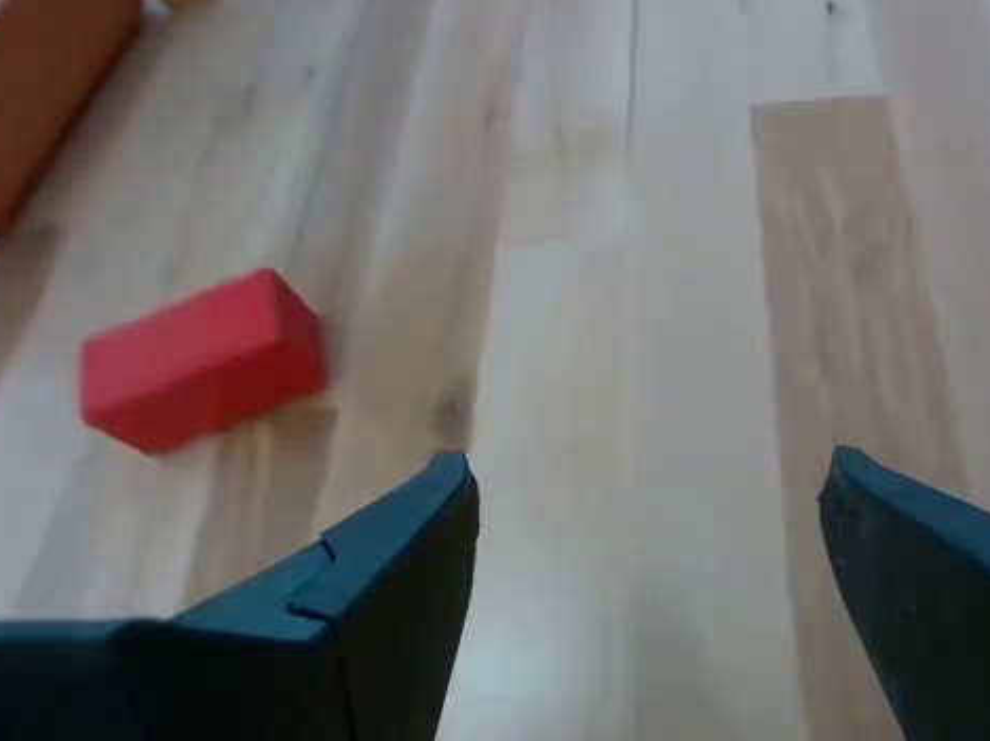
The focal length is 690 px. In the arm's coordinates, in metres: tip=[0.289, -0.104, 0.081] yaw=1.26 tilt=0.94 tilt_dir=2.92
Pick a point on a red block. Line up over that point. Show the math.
Red block: at (191, 370)
Where the gripper would land: (660, 607)
Gap right in the picture ≈ -0.129 m
Gap up in the picture ≈ 0.061 m
Picture right, in the arm's axes = (cos(yaw), sin(yaw)) = (cos(1.26), sin(1.26)) = (0.306, 0.952)
Picture up, in the arm's axes = (-sin(yaw), cos(yaw)) = (-0.952, 0.306)
Move = gap right * picture right + gap up * picture up = -0.129 * (0.306, 0.952) + 0.061 * (-0.952, 0.306) = (-0.098, -0.104) m
New position = tip + move = (0.289, -0.104) + (-0.098, -0.104) = (0.191, -0.208) m
Distance to move = sqrt((-0.098)^2 + (-0.104)^2) = 0.143 m
Lined up already (within 0.02 m)? 0.143 >= 0.02, so no
